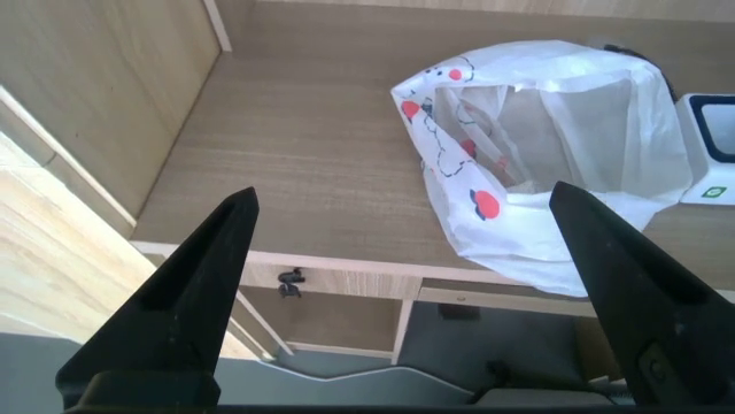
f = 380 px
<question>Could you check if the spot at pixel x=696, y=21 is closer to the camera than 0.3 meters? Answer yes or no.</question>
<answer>No.</answer>
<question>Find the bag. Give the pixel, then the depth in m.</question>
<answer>x=551, y=150, 0.451 meters</answer>
